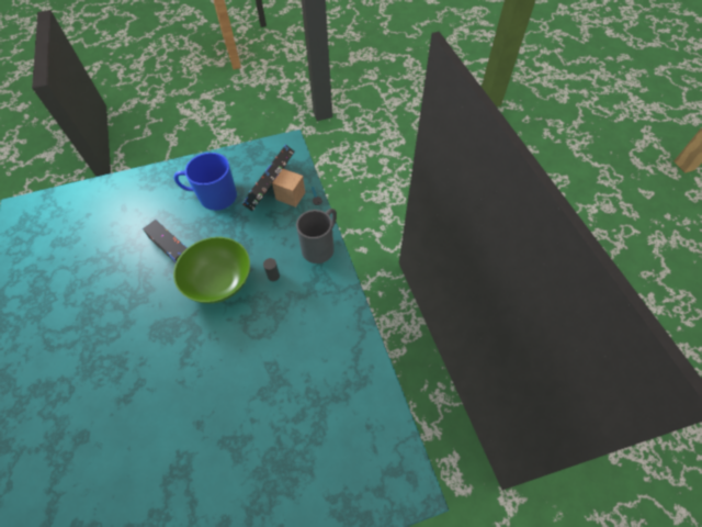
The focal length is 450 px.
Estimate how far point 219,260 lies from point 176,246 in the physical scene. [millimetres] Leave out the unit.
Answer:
92
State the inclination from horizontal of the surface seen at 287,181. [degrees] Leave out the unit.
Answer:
2
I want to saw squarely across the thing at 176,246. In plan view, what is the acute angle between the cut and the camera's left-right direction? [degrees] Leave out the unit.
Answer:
47
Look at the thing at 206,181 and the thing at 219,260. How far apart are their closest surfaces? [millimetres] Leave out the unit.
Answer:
108
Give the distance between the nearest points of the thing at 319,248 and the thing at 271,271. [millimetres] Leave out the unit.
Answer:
61
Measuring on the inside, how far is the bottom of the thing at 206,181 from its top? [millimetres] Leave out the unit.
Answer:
87
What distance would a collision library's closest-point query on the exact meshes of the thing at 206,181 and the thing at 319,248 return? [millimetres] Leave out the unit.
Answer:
200
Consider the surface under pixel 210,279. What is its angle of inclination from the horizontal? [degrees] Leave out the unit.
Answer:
0
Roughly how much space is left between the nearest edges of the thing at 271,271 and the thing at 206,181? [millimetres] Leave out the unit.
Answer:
203
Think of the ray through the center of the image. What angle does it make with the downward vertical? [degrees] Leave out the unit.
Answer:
32
